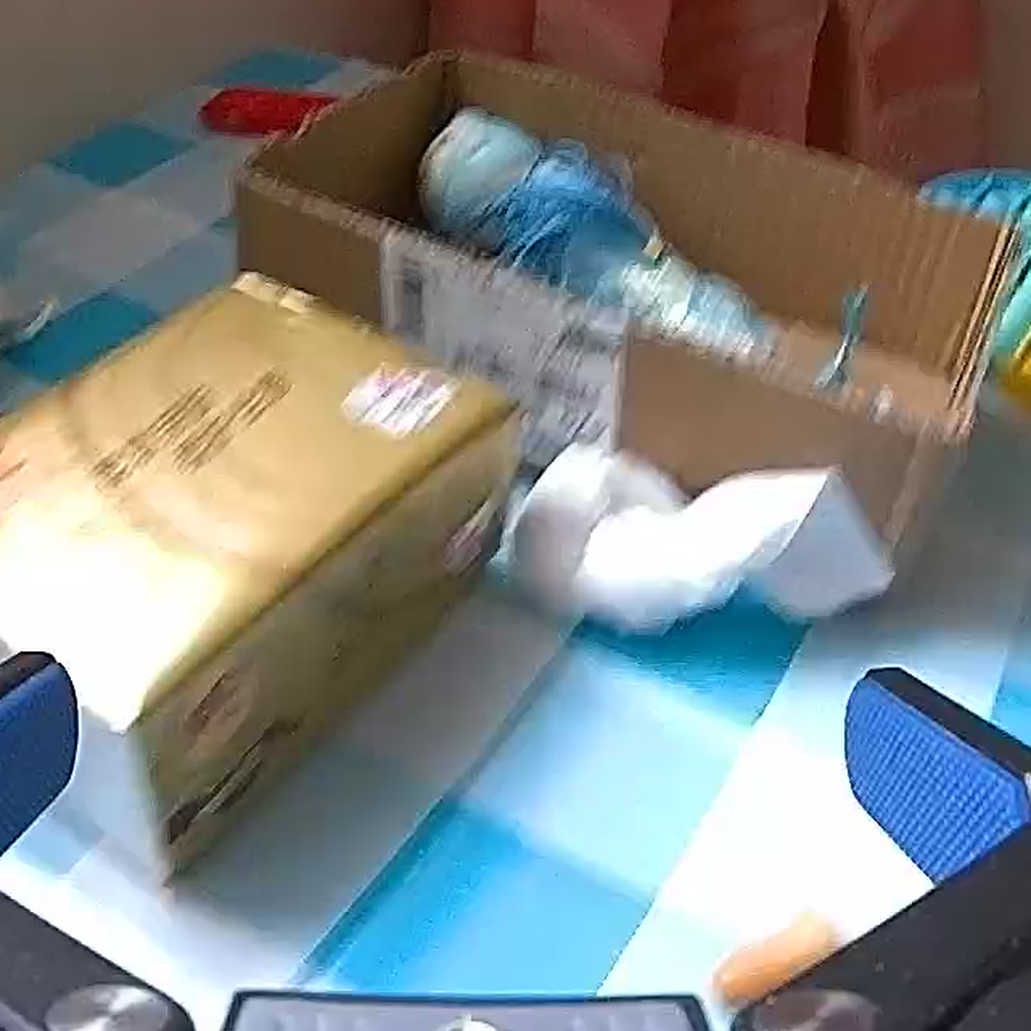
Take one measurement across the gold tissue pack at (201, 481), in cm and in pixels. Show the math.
Physical size ≈ 10.4 cm
Endpoints: (101, 360), (371, 686)
Apparent size = √((371 - 101)² + (686 - 360)²) = 423 px
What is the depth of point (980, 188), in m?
0.521
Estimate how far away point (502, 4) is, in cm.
70.1
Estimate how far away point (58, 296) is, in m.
0.425
